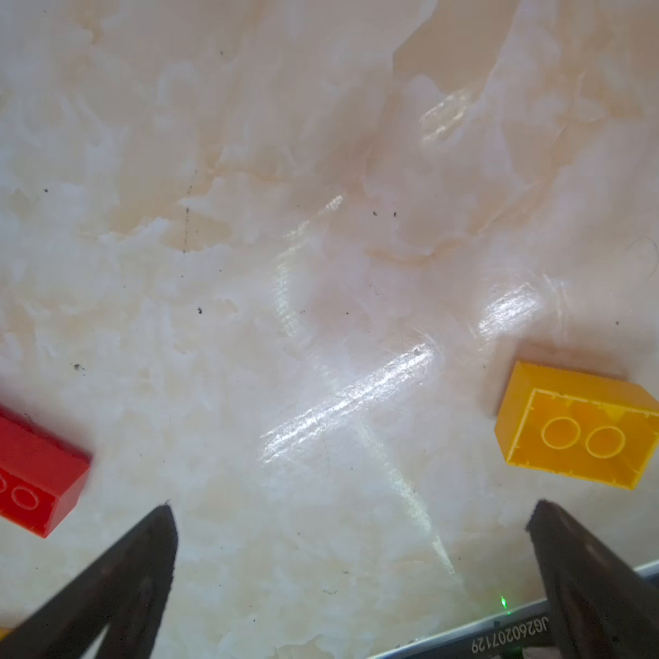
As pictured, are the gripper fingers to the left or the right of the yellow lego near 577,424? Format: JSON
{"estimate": "left"}
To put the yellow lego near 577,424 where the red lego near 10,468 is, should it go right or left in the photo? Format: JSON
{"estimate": "left"}
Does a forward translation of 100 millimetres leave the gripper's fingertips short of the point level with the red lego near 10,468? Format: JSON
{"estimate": false}
